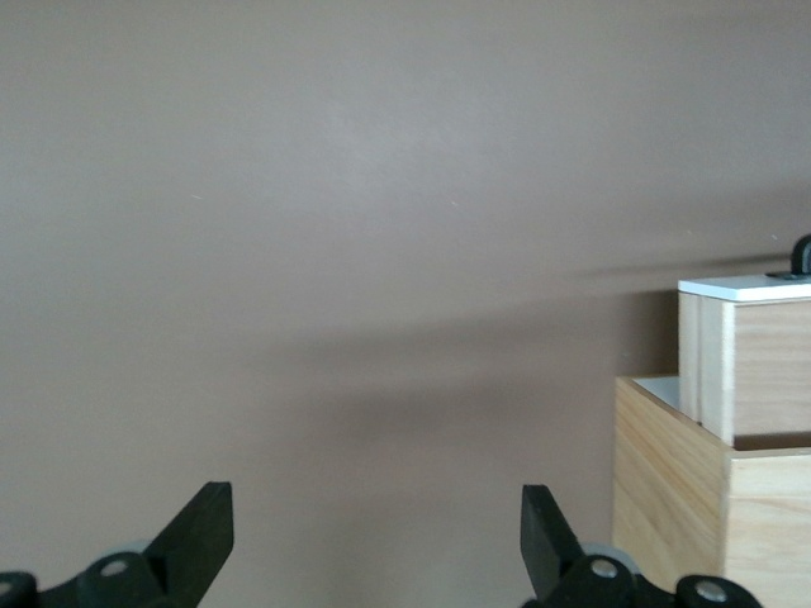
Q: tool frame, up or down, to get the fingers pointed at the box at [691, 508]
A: down
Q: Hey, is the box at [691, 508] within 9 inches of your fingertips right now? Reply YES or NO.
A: NO
